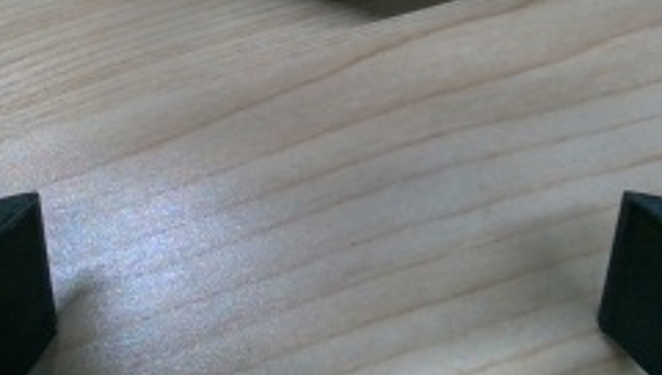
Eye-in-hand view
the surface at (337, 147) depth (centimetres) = 14.6
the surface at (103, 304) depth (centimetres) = 12.3
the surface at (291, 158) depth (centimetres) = 14.3
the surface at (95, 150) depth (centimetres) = 14.0
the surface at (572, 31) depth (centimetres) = 16.7
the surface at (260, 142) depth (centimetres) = 14.5
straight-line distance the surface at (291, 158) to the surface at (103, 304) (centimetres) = 5.4
